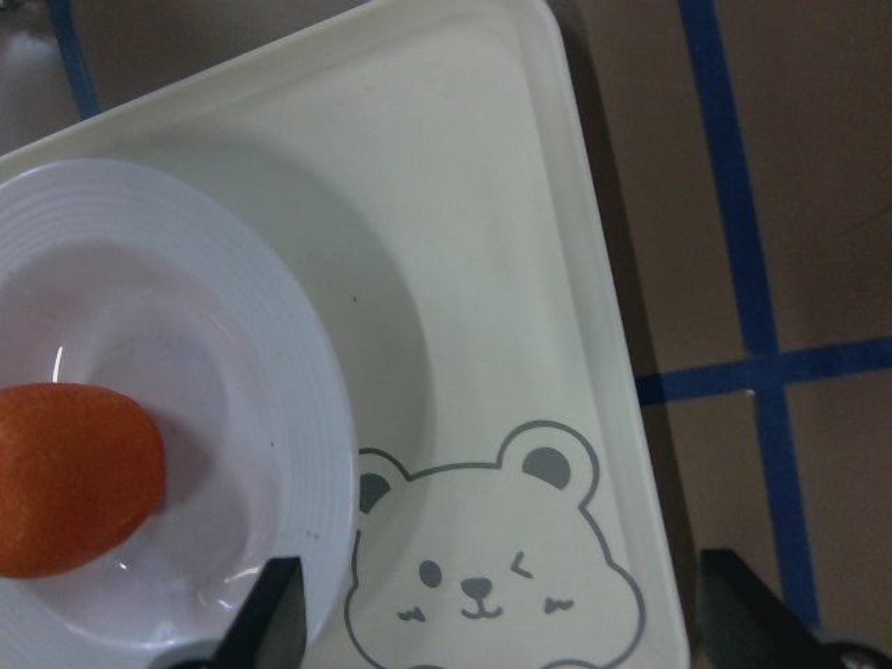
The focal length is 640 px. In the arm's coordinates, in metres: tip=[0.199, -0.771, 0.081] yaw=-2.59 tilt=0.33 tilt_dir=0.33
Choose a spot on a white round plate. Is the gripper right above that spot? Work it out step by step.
White round plate: at (141, 293)
Spot straight below the gripper: (547, 497)
Gap right in the image ≈ -0.167 m
Gap up in the image ≈ 0.076 m
Image right, in the arm's axes = (cos(yaw), sin(yaw)) = (cos(-2.59), sin(-2.59)) = (-0.852, -0.524)
Image up, in the arm's axes = (-sin(yaw), cos(yaw)) = (0.524, -0.852)
Move = gap right × image right + gap up × image up = -0.167 × (-0.852, -0.524) + 0.076 × (0.524, -0.852) = (0.182, 0.023) m
New position = tip + move = (0.199, -0.771) + (0.182, 0.023) = (0.381, -0.748) m
Distance to move = √(0.182² + 0.023²) = 0.183 m
Lined up (within 0.02 m)? 0.183 ≥ 0.02, so no
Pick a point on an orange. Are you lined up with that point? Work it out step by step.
Orange: at (81, 449)
Spot straight below the gripper: (547, 497)
Gap right in the image ≈ -0.161 m
Gap up in the image ≈ 0.018 m
Image right, in the arm's axes = (cos(yaw), sin(yaw)) = (cos(-2.59), sin(-2.59)) = (-0.852, -0.524)
Image up, in the arm's axes = (-sin(yaw), cos(yaw)) = (0.524, -0.852)
Move = gap right × image right + gap up × image up = -0.161 × (-0.852, -0.524) + 0.018 × (0.524, -0.852) = (0.147, 0.069) m
New position = tip + move = (0.199, -0.771) + (0.147, 0.069) = (0.346, -0.702) m
Distance to move = √(0.147² + 0.069²) = 0.162 m
Lined up (within 0.02 m)? 0.162 ≥ 0.02, so no
